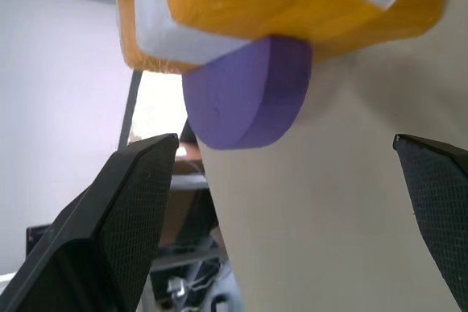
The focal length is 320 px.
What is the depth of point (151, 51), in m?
0.16
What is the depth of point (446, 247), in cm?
7.5
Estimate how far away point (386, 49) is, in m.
0.15
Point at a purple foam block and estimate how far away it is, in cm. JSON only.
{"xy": [251, 80], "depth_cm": 15.1}
